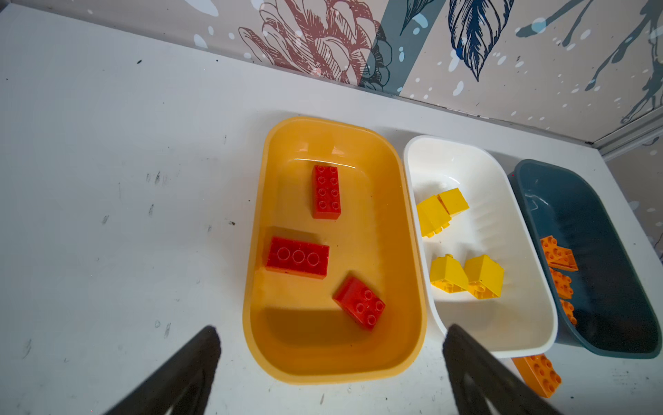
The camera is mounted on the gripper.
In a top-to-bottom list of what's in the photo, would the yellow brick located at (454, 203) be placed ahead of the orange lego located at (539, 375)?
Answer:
Yes
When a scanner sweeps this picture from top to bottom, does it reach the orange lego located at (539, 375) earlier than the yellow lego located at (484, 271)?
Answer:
No
